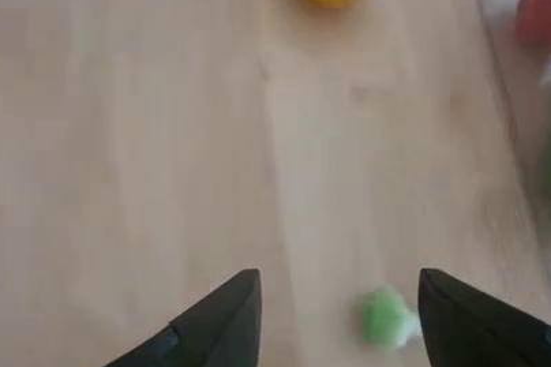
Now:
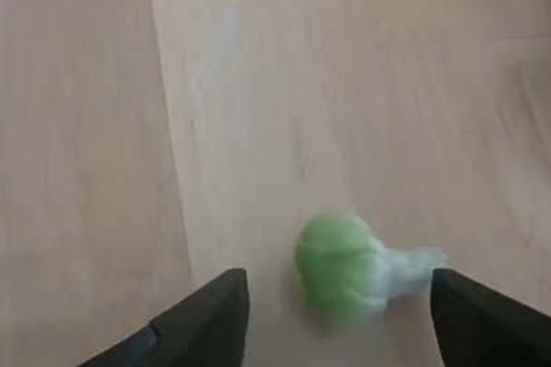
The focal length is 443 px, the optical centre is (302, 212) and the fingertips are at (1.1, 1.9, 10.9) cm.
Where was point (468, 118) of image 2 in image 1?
[453, 228]
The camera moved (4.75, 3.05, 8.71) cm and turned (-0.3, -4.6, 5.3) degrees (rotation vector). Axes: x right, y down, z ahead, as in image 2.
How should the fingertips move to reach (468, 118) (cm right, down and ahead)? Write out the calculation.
Match in image 1: (453, 228)
Lens distortion: small
Corrected for the turn = (453, 228) rotated by (0.3, 4.6, -5.3) degrees = (495, 210)
Parallax in y = 210 − 118 = 92 px
Pixels from centre = 210 − 212 = -2 px
Depth = (focal length × move down − pixels from centre × move ahead) / parallax = (443 × 3.05 − (-2) × 8.71) / 92 = (1351.15 − (-17.42)) / 92 = 1368.57 / 92 = 14.9 cm
Right of the camera = (x − centre x) × depth / focal length = (468 − 302) × 14.9 / 443 = 5.6 cm
Down from the camera = (y − centre y) × depth / focal length = (118 − 212) × 14.9 / 443 = -3.2 cm
Offset = (right, down, depth) − fingertips = (5.6, -3.2, 14.9) − (1.1, 1.9, 10.9) = (4.5, -5.1, 4.0) cm
Between the fingers? no
